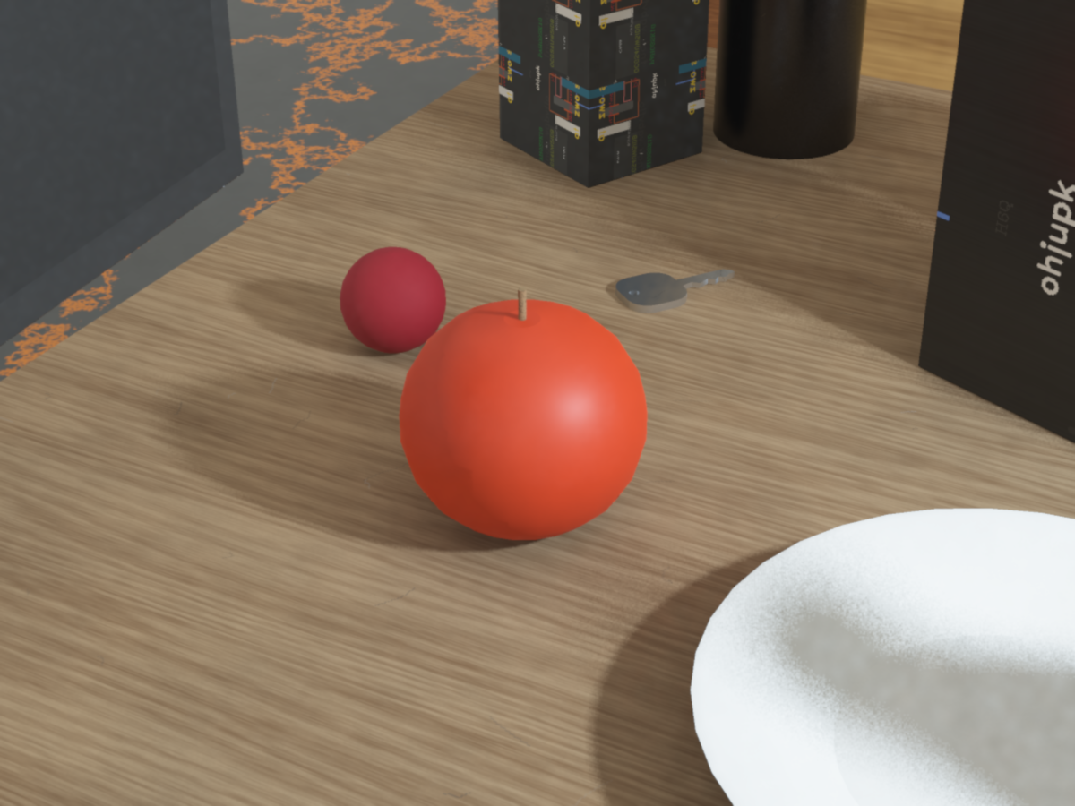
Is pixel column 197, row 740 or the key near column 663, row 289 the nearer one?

Pixel column 197, row 740.

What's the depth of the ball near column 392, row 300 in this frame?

65.1 cm.

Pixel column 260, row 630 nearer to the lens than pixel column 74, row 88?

No.

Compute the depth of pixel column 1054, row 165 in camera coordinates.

58.6 cm.

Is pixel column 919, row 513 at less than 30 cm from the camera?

No.

